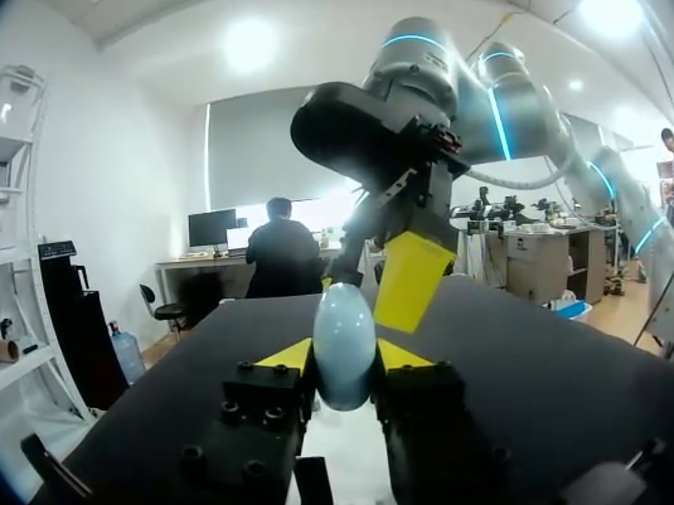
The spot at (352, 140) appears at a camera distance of 17 cm.
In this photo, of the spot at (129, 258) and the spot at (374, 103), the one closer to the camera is the spot at (374, 103).
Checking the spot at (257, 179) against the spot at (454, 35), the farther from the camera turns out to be the spot at (257, 179).
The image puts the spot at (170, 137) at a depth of 221 cm.
